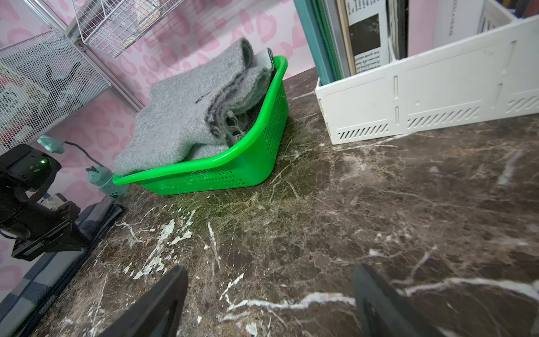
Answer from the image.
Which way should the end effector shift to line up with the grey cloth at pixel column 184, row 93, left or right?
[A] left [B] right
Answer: A
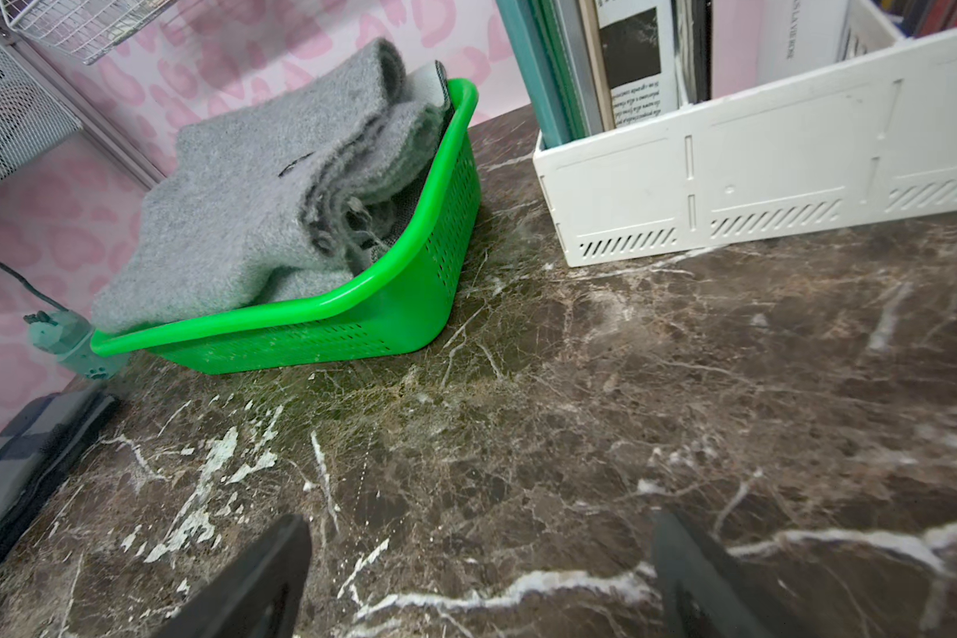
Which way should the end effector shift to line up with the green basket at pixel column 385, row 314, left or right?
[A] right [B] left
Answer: B
